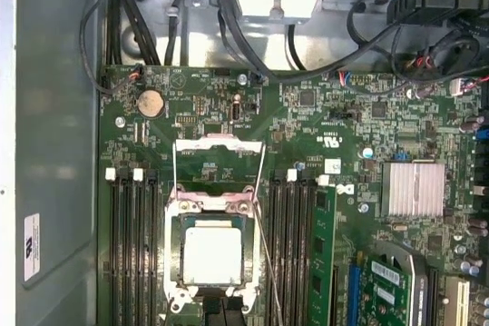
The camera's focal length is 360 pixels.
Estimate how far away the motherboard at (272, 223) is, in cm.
28.4
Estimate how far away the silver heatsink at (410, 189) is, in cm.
27.1
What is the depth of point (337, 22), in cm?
29.6
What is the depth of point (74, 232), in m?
0.236
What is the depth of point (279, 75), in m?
0.272
